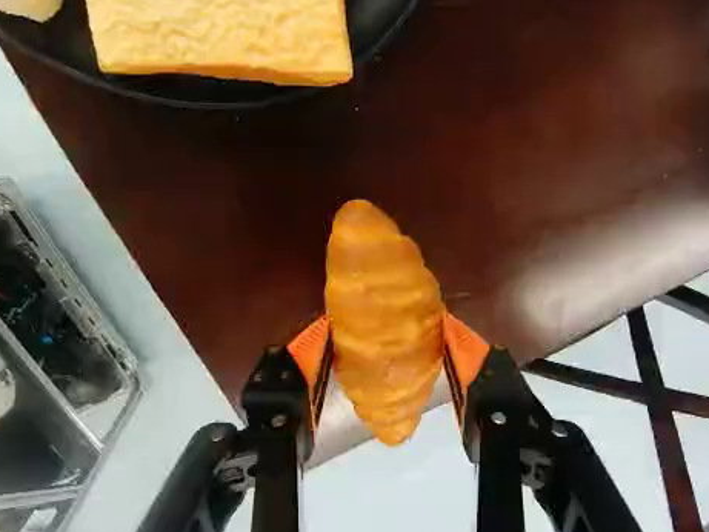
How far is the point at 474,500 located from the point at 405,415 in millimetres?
1445

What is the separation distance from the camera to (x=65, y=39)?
0.562ft

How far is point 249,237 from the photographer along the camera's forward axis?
22.3cm

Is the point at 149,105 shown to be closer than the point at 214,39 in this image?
No

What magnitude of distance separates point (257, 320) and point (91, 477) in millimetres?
666

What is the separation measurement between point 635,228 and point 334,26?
0.26m

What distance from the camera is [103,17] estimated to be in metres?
0.16

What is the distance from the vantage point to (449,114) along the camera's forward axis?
0.22 metres

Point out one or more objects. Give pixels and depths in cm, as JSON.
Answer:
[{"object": "croissant", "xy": [383, 312], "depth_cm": 17.0}]

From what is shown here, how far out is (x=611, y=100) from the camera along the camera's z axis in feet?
0.77

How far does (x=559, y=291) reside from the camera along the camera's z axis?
0.27 m

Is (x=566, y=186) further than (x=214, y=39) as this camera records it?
Yes

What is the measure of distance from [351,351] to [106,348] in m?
0.94

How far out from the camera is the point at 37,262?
83.7 cm

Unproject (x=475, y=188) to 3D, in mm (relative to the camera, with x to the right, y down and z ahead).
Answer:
(79, -51, 237)

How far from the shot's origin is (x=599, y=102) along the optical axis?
23.4 centimetres

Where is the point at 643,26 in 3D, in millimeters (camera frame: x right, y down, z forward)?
(190, -158, 225)

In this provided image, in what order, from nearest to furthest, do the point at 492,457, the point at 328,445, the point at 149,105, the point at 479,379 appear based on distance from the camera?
the point at 492,457 → the point at 479,379 → the point at 149,105 → the point at 328,445
